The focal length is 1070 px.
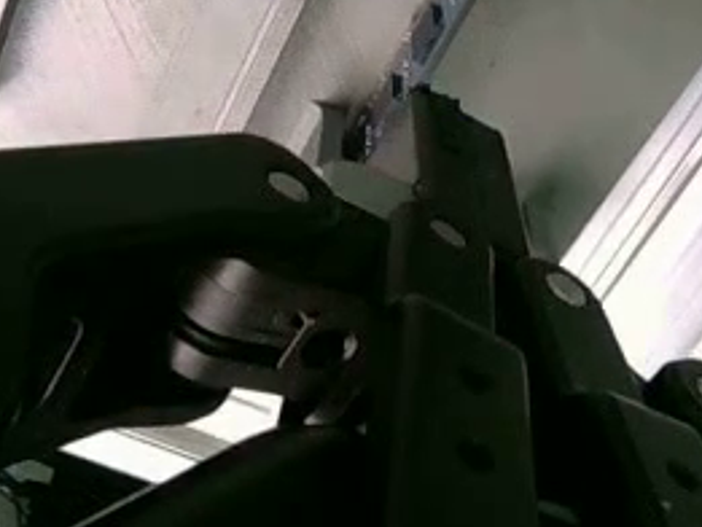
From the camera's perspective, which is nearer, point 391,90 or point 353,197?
point 353,197

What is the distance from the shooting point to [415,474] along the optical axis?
0.269 feet

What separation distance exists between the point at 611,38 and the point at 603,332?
88 millimetres

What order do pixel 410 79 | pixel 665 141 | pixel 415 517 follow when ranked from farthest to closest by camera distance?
pixel 665 141, pixel 410 79, pixel 415 517

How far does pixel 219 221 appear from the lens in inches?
4.21

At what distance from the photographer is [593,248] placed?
0.228 meters

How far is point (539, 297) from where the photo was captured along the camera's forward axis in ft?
0.418

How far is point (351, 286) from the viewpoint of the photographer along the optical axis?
0.123 metres

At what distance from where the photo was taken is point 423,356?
0.317 feet

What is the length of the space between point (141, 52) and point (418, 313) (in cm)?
11.9

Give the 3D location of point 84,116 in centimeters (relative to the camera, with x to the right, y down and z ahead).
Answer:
(-5.3, -2.9, 21.1)

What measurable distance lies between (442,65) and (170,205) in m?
0.109

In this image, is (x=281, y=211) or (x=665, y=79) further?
(x=665, y=79)

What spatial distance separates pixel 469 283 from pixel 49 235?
0.155ft

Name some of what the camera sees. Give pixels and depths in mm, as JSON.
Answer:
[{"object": "grey plastic fixture", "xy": [235, 30], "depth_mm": 189}]

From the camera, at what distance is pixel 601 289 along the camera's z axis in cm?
23.4

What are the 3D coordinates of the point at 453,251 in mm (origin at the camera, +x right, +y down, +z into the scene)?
(12, -1, 124)

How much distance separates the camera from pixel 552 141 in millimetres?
210
